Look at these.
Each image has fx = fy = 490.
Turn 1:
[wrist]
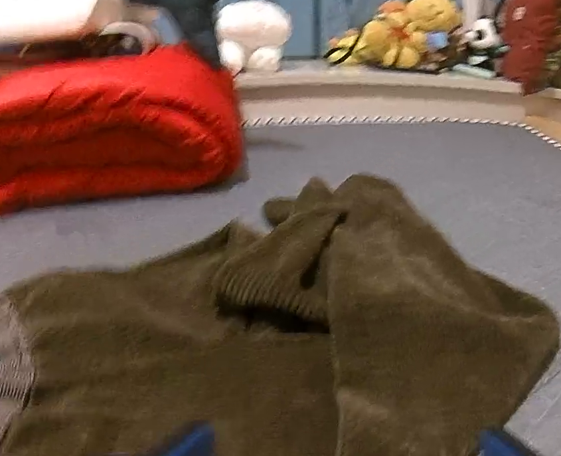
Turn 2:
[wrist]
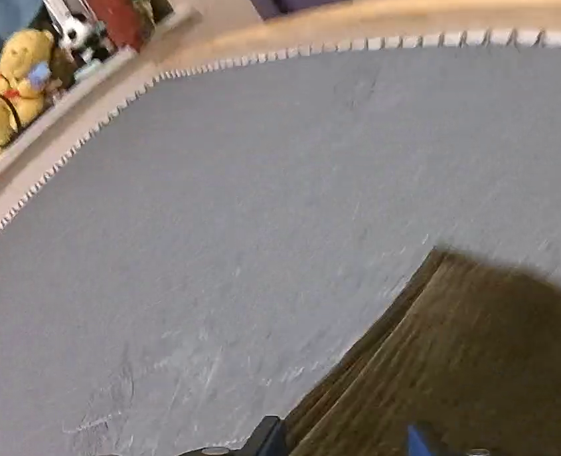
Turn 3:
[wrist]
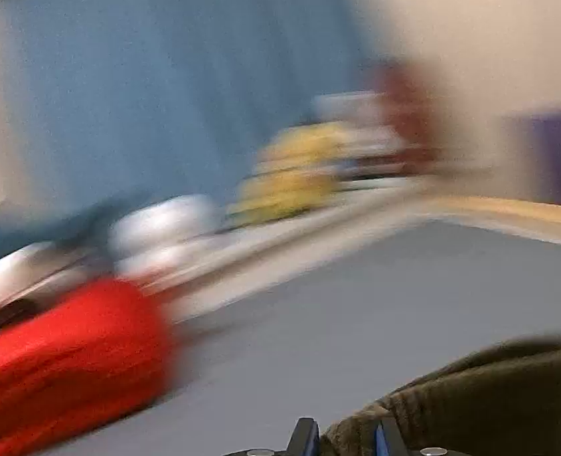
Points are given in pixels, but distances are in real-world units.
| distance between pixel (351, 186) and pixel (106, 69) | 1.228 metres |
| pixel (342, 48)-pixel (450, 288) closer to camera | pixel (450, 288) |
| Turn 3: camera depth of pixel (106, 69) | 2.031 metres |
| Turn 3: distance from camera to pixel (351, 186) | 1.629 metres |
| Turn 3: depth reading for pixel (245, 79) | 2.082 metres |
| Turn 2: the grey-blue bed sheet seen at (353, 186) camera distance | 0.405 metres |
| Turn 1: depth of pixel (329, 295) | 0.420 metres |
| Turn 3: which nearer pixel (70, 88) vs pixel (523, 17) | pixel (523, 17) |
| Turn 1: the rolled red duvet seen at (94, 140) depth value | 0.828 metres |
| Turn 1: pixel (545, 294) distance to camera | 0.494 metres |
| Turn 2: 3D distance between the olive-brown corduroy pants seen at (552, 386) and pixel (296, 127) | 0.439 metres |
